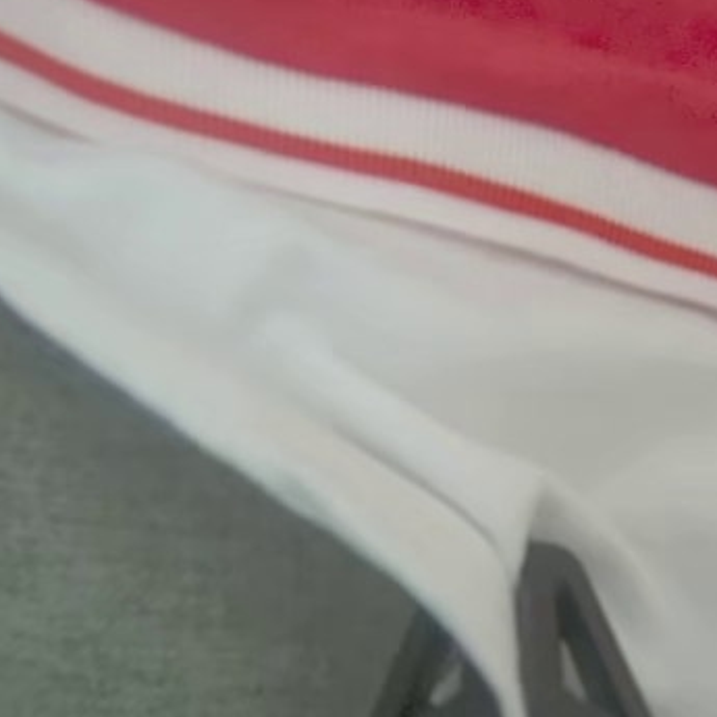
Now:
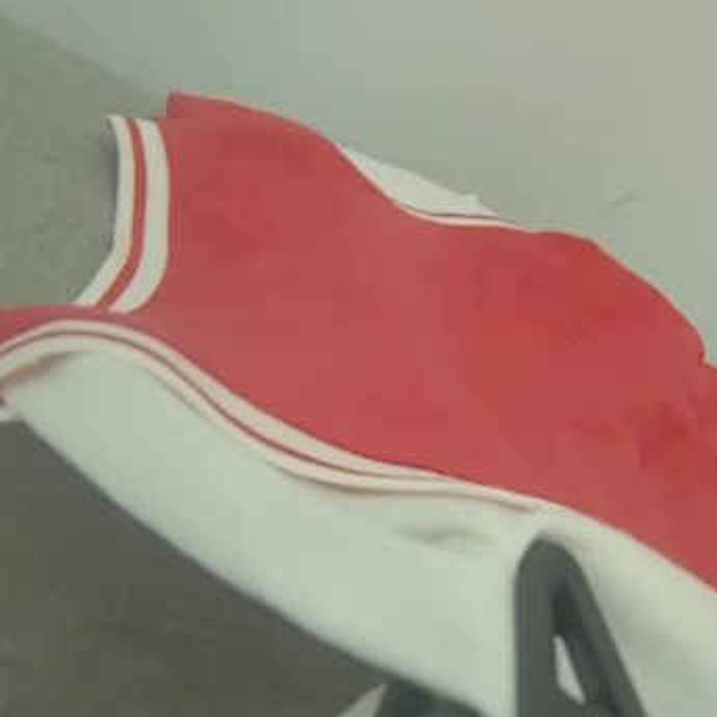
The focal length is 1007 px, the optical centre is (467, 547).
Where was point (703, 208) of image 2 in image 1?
out of view
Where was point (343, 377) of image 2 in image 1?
out of view
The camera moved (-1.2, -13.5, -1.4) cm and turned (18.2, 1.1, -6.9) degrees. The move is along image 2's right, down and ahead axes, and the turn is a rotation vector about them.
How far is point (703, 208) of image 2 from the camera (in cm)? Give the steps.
In image 1: out of view, so can't triangulate
Estimated depth ≈ 59.8 cm
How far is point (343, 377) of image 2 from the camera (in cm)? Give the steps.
In image 1: out of view, so can't triangulate
Estimated depth ≈ 22.5 cm
